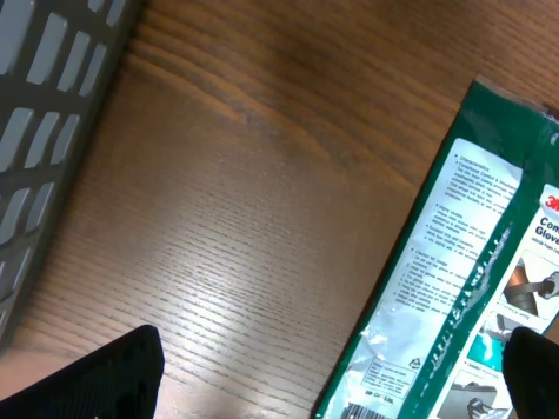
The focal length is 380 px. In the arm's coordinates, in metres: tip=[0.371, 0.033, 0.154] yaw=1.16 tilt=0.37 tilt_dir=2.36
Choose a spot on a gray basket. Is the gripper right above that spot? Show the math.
Gray basket: pixel (35, 47)
Going straight down, the gripper lands at: (294, 237)
Offset right in the picture ≈ -0.097 m
Offset up in the picture ≈ 0.088 m
Picture right, in the arm's axes = (cos(yaw), sin(yaw)) = (cos(1.16), sin(1.16)) = (0.399, 0.917)
Picture up, in the arm's axes = (-sin(yaw), cos(yaw)) = (-0.917, 0.399)
Move = offset right × picture right + offset up × picture up = -0.097 × (0.399, 0.917) + 0.088 × (-0.917, 0.399) = (-0.119, -0.054) m
New position = tip + move = (0.371, 0.033) + (-0.119, -0.054) = (0.252, -0.021) m
Distance to move = √((-0.119)² + (-0.054)²) = 0.131 m
Lined up (within 0.02 m)? 0.131 ≥ 0.02, so no
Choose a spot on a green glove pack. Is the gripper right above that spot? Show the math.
Green glove pack: pixel (524, 193)
Going straight down, the gripper lands at: (294, 237)
Offset right in the picture ≈ 0.152 m
Offset up in the picture ≈ 0.030 m
Picture right, in the arm's axes = (cos(yaw), sin(yaw)) = (cos(1.16), sin(1.16)) = (0.399, 0.917)
Picture up, in the arm's axes = (-sin(yaw), cos(yaw)) = (-0.917, 0.399)
Move = offset right × picture right + offset up × picture up = 0.152 × (0.399, 0.917) + 0.030 × (-0.917, 0.399) = (0.033, 0.151) m
New position = tip + move = (0.371, 0.033) + (0.033, 0.151) = (0.404, 0.184) m
Distance to move = √(0.033² + 0.151²) = 0.155 m
Lined up (within 0.02 m)? 0.155 ≥ 0.02, so no
